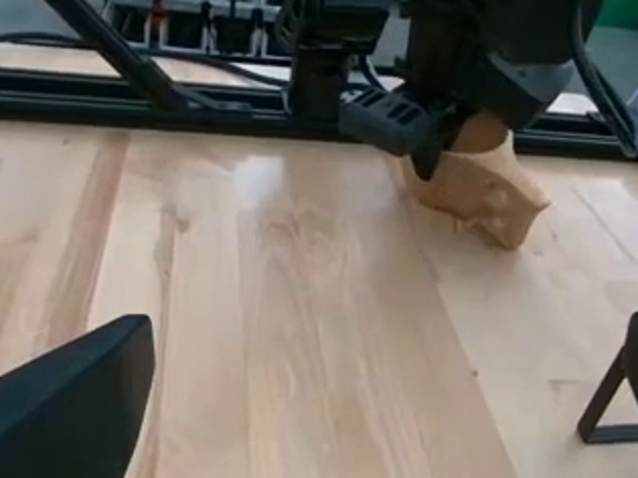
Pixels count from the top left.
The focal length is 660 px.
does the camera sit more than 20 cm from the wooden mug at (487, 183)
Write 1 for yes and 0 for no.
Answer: 1
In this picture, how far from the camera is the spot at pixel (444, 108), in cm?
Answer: The depth is 45.8 cm.
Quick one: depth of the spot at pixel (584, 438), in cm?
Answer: Somewhere near 37.5 cm.
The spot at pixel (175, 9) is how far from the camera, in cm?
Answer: The spot at pixel (175, 9) sits about 210.9 cm away.
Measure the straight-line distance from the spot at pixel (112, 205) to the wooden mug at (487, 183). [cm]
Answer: Estimated: 29.4 cm.
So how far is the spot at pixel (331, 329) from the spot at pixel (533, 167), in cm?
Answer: 33.7 cm
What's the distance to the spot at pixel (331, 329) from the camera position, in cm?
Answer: It's 42.2 cm away.
